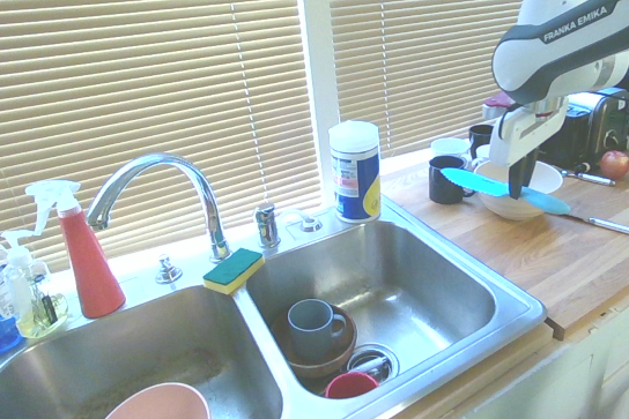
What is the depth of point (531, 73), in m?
0.54
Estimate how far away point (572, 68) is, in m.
0.50
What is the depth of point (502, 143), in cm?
67.8
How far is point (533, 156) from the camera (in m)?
0.78
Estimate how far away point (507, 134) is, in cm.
67.4
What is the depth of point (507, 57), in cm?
56.2
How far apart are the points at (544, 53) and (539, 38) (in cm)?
1.9
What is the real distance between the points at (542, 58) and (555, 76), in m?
0.03
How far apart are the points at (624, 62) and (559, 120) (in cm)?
21.8
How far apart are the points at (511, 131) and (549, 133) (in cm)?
13.8
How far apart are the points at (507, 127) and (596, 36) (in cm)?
22.4
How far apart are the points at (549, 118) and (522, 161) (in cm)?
8.6
